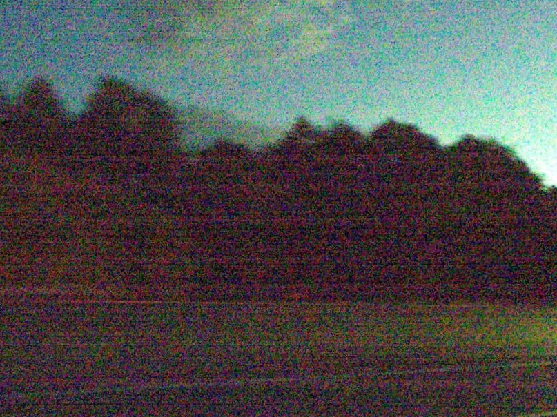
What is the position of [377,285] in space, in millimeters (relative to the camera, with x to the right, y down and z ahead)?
(11380, 8693, 82246)

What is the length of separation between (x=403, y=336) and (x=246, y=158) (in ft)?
192

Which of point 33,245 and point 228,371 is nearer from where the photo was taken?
point 228,371

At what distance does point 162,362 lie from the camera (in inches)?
433

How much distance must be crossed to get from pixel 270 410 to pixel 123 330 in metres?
3.49

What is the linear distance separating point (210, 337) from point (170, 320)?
886 millimetres

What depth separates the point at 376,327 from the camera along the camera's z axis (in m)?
14.5

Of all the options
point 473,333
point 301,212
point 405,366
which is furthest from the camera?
point 301,212

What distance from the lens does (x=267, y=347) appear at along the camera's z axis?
1262cm

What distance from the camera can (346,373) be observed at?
1241cm

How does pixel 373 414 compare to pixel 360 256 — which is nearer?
pixel 373 414

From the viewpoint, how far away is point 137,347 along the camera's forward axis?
10860 millimetres

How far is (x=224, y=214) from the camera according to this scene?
61921 mm

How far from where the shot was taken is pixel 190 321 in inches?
456

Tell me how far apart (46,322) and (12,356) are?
2.43 ft

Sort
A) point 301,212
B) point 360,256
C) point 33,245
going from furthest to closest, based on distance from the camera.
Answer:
point 360,256
point 301,212
point 33,245

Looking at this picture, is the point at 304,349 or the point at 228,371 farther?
the point at 304,349

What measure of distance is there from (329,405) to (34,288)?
3241 centimetres

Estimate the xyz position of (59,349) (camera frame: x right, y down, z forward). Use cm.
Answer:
(-334, 205, 994)

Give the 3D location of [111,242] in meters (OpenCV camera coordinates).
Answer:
(-9.71, 1.83, 38.77)

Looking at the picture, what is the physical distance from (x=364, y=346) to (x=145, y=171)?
5435 centimetres

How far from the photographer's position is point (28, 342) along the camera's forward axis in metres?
9.68

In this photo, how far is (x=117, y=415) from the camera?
7.39 metres
